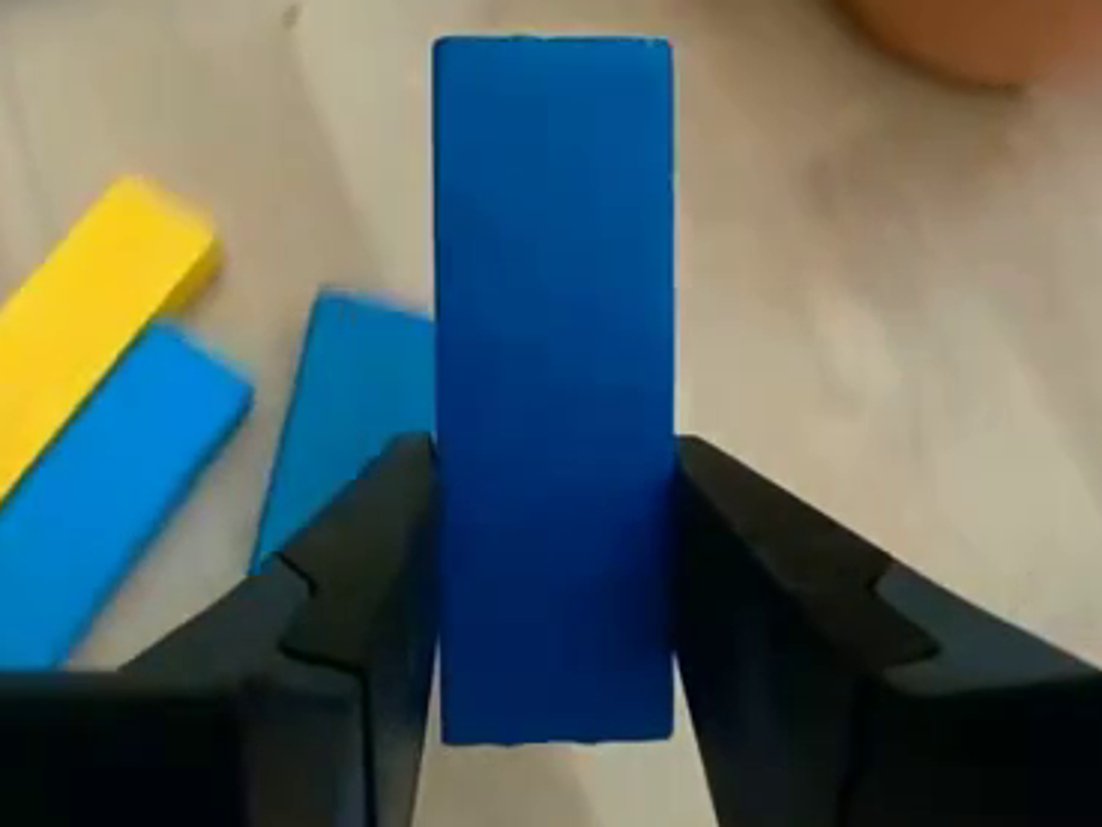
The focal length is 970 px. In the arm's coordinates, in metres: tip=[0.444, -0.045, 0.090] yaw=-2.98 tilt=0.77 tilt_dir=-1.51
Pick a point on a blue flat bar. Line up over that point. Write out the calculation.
Blue flat bar: pixel (552, 304)
Going straight down, the gripper lands at: (553, 468)
Error right in the image: about -0.003 m
Error up in the image: about 0.013 m
Image right, in the arm's axes = (cos(yaw), sin(yaw)) = (cos(-2.98), sin(-2.98)) = (-0.987, -0.161)
Image up, in the arm's axes = (-sin(yaw), cos(yaw)) = (0.161, -0.987)
Move = error right * image right + error up * image up = -0.003 * (-0.987, -0.161) + 0.013 * (0.161, -0.987) = (0.005, -0.012) m
Goal = tip + move = (0.444, -0.045) + (0.005, -0.012) = (0.449, -0.057) m
Length of the move = sqrt(0.005^2 + (-0.012)^2) = 0.013 m
Lined up to begin with (within 0.02 m)? 0.013 < 0.02, so yes
